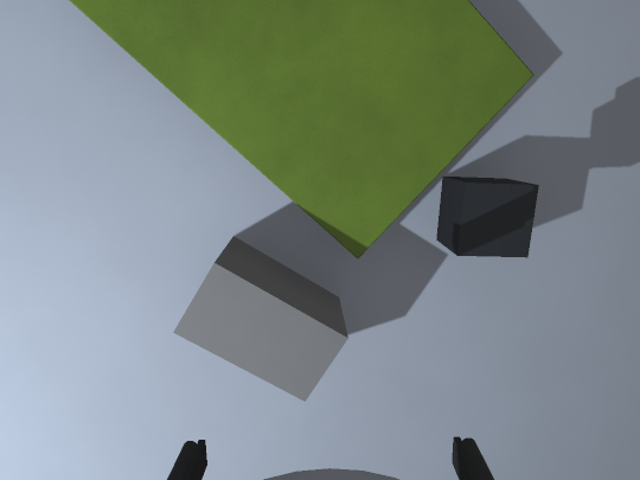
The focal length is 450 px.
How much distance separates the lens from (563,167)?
0.885 feet

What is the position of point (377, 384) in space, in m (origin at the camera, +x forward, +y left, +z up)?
(0.297, -0.039, -0.097)

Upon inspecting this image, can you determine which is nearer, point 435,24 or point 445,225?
point 435,24

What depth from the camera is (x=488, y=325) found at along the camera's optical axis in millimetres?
291

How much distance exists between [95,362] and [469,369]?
0.244 metres

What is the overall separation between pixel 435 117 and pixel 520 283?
0.403 feet

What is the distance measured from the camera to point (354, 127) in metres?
0.241

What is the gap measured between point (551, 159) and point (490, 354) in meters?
0.130

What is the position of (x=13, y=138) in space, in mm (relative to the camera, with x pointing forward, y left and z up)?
(256, 171, 57)

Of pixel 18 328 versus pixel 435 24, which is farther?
pixel 18 328

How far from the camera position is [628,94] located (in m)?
0.262

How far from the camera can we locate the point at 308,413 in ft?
0.985

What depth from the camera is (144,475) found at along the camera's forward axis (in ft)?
1.005

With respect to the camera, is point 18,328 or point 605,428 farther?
point 605,428

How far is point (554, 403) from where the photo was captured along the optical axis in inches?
12.02

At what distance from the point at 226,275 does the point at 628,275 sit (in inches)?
10.01

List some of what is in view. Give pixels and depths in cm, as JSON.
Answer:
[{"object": "box", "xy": [317, 74], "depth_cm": 23.4}, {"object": "block", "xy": [266, 319], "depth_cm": 22.0}]

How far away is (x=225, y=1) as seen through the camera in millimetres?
226
